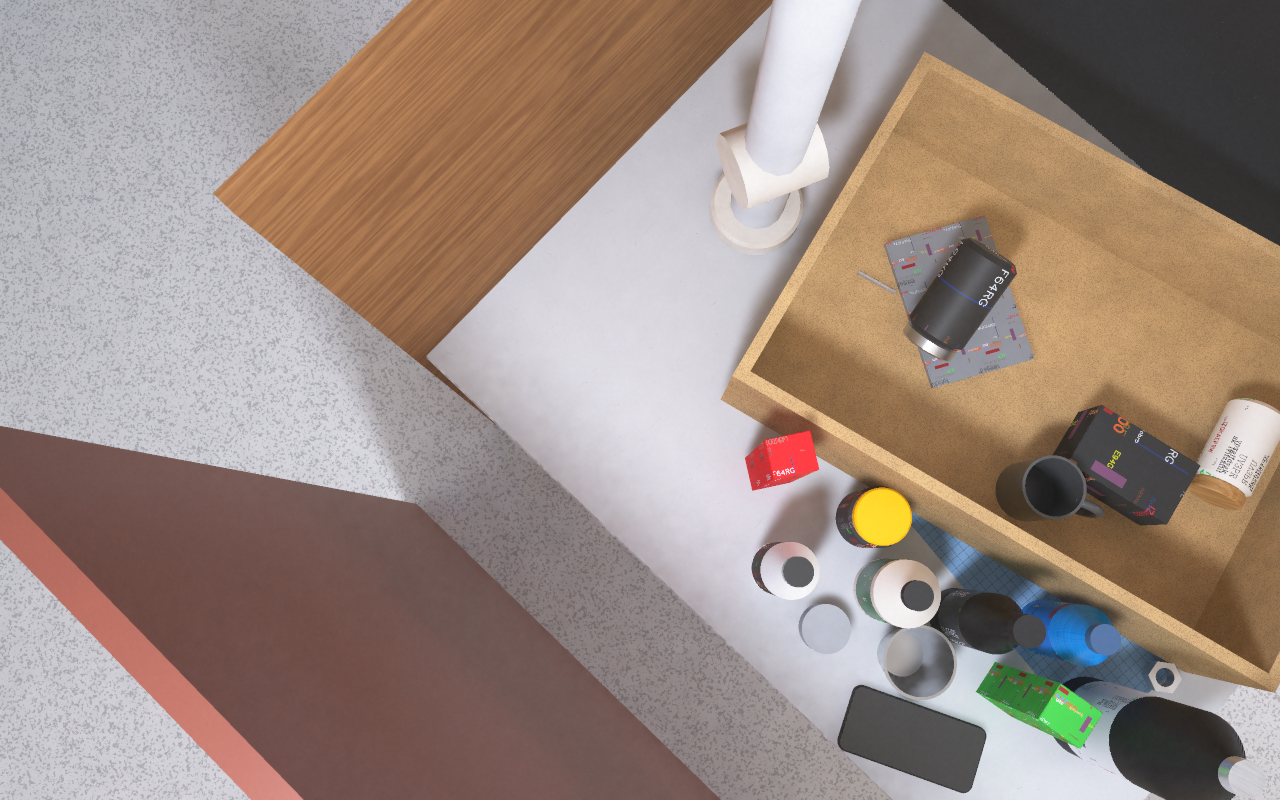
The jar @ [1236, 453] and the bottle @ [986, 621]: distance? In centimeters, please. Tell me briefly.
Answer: That's roughly 37.3 cm.
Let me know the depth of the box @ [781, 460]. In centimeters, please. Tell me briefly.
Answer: The box @ [781, 460] sits about 99.1 cm away.
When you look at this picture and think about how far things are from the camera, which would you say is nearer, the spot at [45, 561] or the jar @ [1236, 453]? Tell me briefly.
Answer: The spot at [45, 561] is closest.
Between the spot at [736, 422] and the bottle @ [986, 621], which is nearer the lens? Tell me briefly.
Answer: The bottle @ [986, 621] is nearer the lens.
